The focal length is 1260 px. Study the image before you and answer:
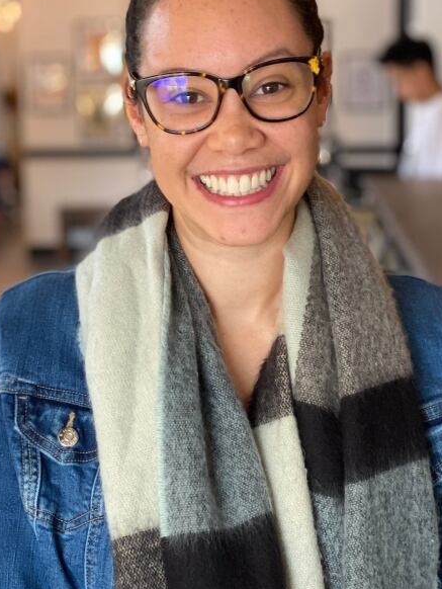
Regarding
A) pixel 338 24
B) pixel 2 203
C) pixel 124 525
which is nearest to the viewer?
pixel 124 525

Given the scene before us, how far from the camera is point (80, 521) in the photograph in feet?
3.96

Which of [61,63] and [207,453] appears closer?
[207,453]

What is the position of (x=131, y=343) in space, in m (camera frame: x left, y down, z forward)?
(0.09, 0.05, 1.22)

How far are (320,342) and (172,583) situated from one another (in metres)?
0.28

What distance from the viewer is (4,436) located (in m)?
1.20

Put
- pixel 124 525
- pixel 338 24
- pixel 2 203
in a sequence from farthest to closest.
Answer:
pixel 2 203 > pixel 338 24 > pixel 124 525

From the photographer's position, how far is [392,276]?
4.51 ft

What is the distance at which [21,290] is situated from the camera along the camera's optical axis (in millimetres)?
1284

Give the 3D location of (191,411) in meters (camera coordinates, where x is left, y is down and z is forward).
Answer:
(0.03, 0.11, 1.17)

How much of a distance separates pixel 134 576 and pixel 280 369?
25 centimetres

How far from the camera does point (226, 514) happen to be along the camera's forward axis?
3.81 feet

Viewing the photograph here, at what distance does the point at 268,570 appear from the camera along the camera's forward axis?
3.76 feet

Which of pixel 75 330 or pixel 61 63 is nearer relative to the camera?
pixel 75 330

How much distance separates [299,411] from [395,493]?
12 cm

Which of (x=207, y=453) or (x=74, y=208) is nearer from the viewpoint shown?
(x=207, y=453)

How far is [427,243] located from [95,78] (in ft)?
28.8

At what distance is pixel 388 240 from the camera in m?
4.28

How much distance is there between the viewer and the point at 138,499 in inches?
45.3

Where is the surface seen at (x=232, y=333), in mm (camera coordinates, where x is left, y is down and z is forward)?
(-12, 41, 1309)

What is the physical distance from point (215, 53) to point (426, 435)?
1.41 feet

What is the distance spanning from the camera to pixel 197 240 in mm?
1290

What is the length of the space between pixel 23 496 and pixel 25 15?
35.3ft
